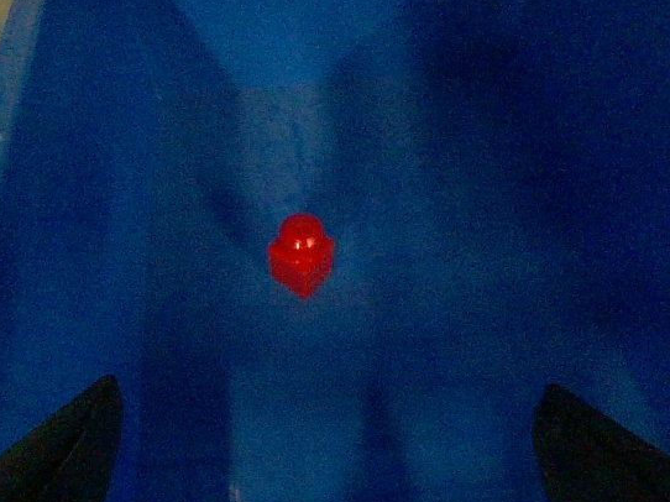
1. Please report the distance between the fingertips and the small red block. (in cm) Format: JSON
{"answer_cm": 20.3}
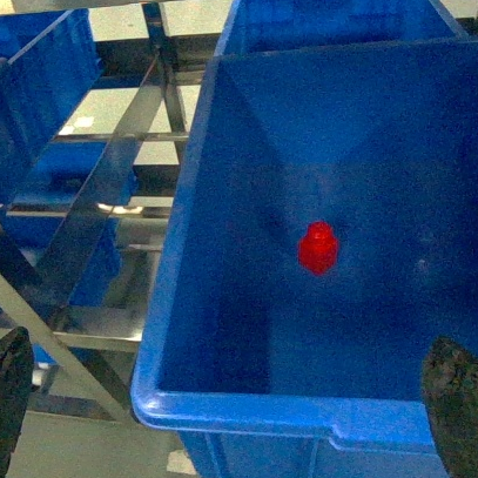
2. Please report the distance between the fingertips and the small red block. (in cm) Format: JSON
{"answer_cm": 43.5}
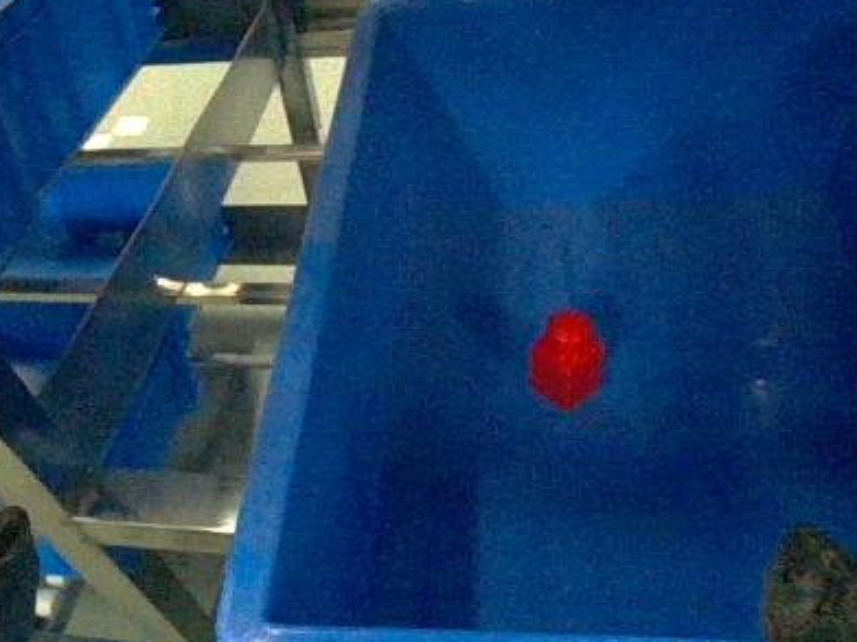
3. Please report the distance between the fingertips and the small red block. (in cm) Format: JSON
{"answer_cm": 43.5}
